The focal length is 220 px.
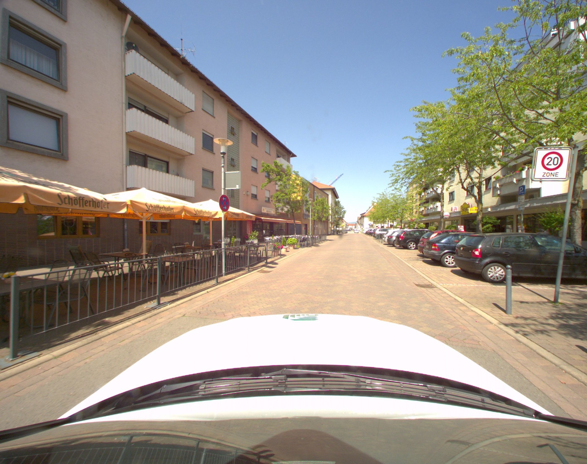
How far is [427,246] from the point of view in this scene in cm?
1000

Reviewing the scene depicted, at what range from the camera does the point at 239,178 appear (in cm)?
751

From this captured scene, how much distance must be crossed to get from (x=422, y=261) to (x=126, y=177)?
15359 mm

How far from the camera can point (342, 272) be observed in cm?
799

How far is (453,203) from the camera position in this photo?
30.2 metres

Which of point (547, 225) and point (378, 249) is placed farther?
point (378, 249)

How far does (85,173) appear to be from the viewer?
977 centimetres

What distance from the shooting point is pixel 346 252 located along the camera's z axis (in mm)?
14520

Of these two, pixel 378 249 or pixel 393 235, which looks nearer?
pixel 378 249

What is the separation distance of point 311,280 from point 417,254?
8.99m

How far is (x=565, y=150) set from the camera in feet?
14.7

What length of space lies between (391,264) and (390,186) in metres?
13.0

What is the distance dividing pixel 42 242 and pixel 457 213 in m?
31.7

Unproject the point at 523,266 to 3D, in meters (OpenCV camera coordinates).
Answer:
(6.50, 1.00, 6.31)

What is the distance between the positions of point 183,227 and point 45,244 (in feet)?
21.2

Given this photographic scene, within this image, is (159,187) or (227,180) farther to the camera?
(159,187)

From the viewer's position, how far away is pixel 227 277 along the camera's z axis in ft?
23.8

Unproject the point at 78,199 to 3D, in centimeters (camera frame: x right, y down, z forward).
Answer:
(-380, -53, 381)

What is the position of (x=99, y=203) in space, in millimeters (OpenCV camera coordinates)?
(-3720, -504, 4118)

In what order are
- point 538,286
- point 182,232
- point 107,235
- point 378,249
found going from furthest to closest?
1. point 378,249
2. point 182,232
3. point 107,235
4. point 538,286

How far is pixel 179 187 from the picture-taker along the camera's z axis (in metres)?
13.5

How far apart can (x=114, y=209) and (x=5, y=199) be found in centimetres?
143

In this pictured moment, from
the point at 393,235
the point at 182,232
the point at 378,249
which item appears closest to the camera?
the point at 182,232
